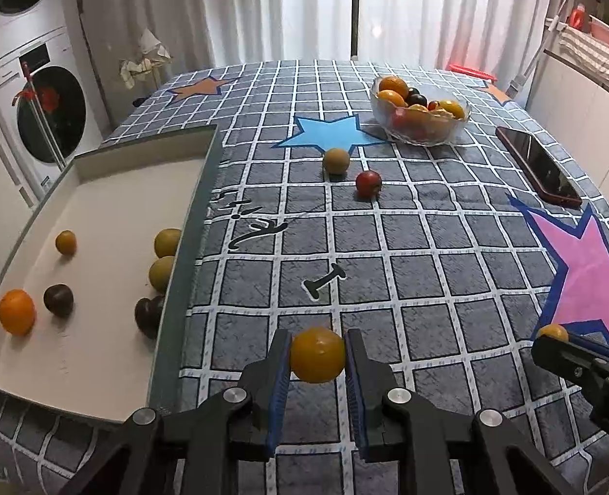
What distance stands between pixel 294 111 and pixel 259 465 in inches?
15.53

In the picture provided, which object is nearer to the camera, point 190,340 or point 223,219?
point 190,340

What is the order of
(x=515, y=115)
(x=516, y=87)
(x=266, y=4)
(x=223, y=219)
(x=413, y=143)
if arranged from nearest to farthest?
(x=223, y=219), (x=413, y=143), (x=515, y=115), (x=266, y=4), (x=516, y=87)

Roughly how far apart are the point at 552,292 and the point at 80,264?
402mm

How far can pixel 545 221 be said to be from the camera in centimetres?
23.0

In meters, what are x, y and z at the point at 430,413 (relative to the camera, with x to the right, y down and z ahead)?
(0.033, 0.043, 0.065)

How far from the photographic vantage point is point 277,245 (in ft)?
0.726

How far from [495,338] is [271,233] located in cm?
17.8

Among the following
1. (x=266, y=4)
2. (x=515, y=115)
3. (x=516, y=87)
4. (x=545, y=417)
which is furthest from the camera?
(x=516, y=87)

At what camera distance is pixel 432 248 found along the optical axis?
0.214 metres

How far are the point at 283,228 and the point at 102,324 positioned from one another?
157mm

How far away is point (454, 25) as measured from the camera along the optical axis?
1.175m

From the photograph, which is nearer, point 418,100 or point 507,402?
point 507,402

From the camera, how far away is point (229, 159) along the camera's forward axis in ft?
1.010

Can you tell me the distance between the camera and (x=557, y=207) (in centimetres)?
24.6

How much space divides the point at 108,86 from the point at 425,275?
7.173 ft

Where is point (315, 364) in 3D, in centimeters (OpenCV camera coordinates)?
(0.4, 4.3, 10.6)

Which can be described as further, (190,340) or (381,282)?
(381,282)

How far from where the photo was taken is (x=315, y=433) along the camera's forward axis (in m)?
0.135

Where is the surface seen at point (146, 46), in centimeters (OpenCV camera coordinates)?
(-78.7, -99.9, 108.7)

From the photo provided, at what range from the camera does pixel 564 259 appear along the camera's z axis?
200 millimetres

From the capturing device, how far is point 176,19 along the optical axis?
3.877ft

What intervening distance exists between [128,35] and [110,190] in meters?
1.723
